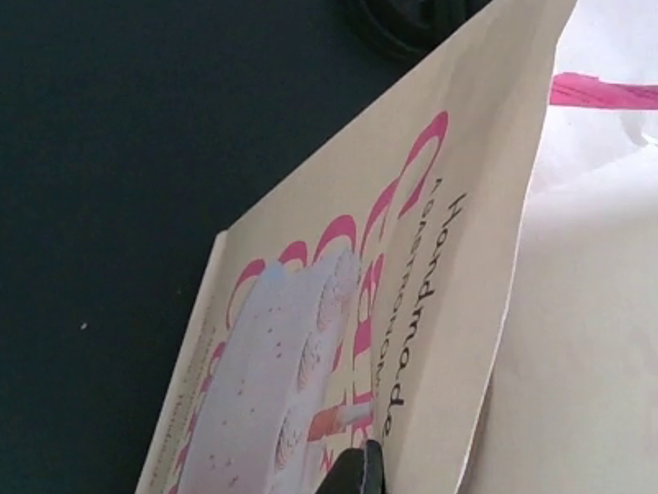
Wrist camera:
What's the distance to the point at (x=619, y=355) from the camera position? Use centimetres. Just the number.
21.9
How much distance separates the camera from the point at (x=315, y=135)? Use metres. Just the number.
0.384
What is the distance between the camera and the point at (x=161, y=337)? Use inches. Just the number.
12.8
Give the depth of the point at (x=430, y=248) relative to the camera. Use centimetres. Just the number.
10.5
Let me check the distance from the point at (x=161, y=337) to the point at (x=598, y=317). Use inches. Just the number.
8.1
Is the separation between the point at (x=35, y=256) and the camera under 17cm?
no
